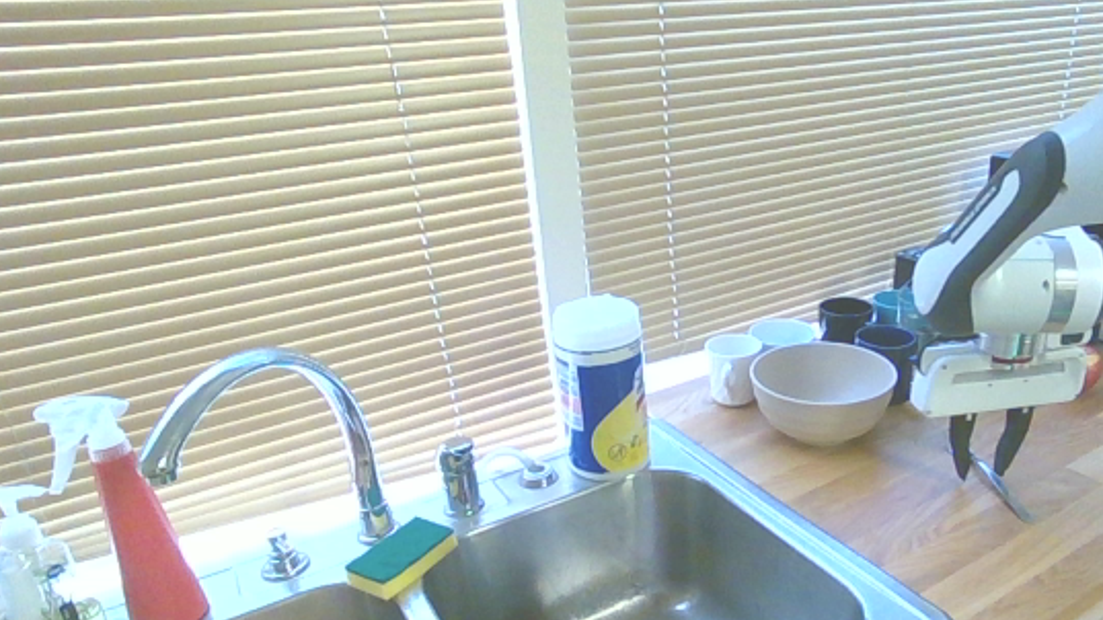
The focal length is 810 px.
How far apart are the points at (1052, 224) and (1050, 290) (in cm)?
13.3
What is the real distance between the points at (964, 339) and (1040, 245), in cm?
15.8
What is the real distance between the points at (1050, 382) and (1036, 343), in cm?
8.3
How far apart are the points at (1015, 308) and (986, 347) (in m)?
0.134
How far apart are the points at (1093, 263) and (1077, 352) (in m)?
0.190
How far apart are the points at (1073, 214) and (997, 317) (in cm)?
16.3
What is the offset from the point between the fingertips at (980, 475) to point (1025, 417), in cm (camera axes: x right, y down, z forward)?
3.7, -7.2, -3.6
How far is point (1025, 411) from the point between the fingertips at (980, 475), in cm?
9.6
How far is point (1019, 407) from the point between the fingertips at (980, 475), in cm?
9.9
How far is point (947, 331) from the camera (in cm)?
76.8
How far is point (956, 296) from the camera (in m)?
0.735
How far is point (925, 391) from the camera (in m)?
0.887
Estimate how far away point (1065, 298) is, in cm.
73.5
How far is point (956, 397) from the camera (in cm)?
89.5
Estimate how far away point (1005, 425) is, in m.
0.954
